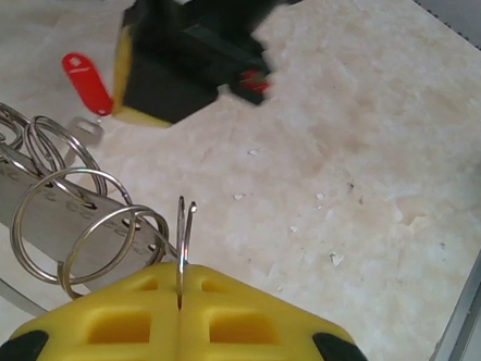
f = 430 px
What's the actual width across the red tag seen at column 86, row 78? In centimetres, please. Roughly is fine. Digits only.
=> 2
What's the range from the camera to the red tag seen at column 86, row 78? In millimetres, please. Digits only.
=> 259
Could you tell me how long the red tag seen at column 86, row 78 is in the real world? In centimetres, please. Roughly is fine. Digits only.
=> 4
